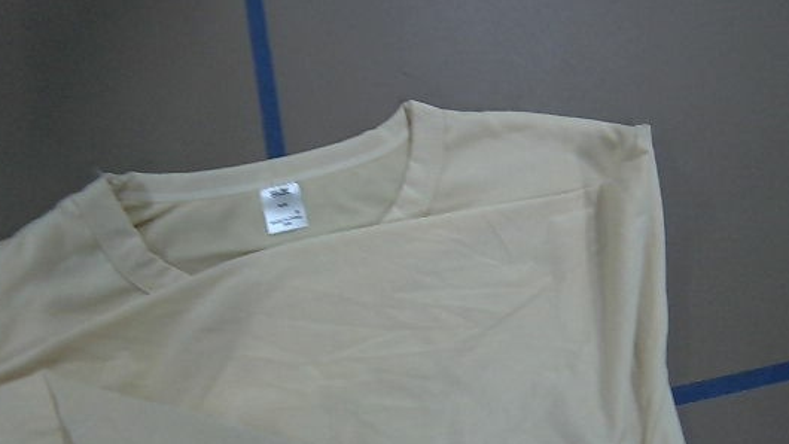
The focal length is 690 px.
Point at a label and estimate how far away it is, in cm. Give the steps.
Position in the image: (283, 209)
Endpoints: (279, 186), (288, 229)
Size in pixels = sqrt((288 - 279)^2 + (229 - 186)^2) = 44 px
True size: about 2.5 cm
Distance from the camera = focal length * true size / size in pixels = 690 * 2.5 / 44 = 39.2 cm
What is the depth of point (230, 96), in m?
0.386
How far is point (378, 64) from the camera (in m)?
0.398
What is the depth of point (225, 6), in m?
0.397
